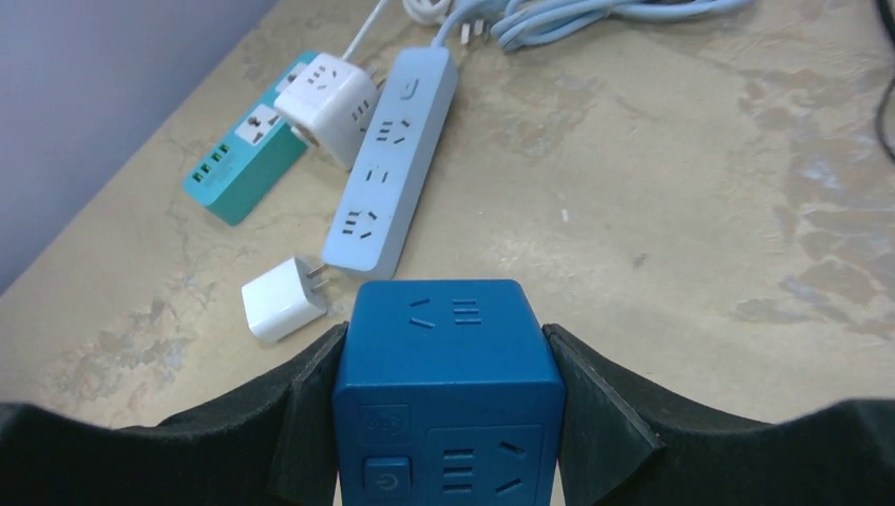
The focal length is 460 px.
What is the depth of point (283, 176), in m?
0.379
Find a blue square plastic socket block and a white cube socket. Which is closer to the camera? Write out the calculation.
Blue square plastic socket block: at (449, 394), depth ≈ 11.1 cm
White cube socket: at (284, 305), depth ≈ 28.8 cm
Compare the depths: 11.1 < 28.8
Closer: blue square plastic socket block
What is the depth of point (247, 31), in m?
0.511
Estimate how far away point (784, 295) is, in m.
0.230
